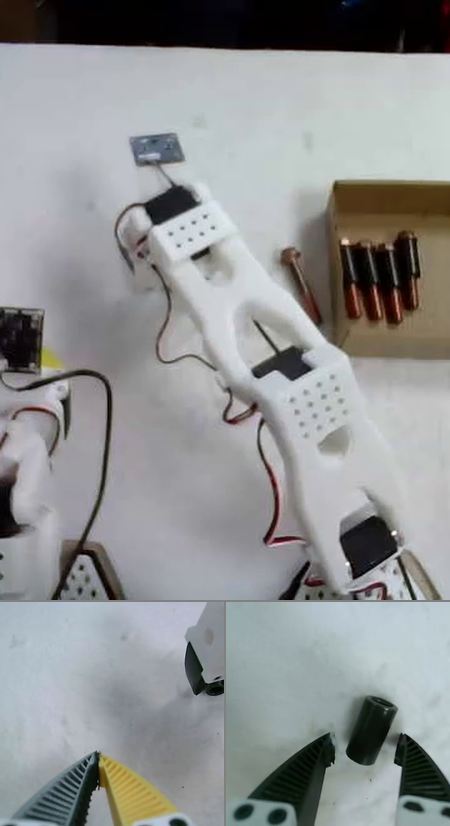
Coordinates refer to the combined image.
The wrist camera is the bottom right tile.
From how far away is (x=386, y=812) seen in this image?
13.7cm

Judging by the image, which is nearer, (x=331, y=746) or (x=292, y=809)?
(x=292, y=809)

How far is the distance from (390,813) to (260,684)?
11.8cm

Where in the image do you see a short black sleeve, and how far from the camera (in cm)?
(371, 730), 11.4 cm

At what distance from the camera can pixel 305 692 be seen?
13.0cm

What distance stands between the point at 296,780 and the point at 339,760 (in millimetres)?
46

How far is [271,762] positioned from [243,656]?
0.071 m

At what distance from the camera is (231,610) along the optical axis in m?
0.128

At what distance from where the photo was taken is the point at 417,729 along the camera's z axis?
0.121 meters

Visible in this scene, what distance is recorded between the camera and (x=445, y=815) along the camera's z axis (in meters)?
0.070

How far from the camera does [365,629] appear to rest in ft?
0.376

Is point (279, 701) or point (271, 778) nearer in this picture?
point (271, 778)

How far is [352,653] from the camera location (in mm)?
119

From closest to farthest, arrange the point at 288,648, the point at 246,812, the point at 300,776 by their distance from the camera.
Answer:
the point at 246,812, the point at 300,776, the point at 288,648

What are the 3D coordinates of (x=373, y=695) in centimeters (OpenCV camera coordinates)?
(2.1, -1.1, 12.1)

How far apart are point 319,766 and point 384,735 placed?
40 millimetres

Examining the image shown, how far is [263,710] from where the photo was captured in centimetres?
13.9

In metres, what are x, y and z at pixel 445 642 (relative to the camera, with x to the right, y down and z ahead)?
(0.056, -0.037, 0.108)
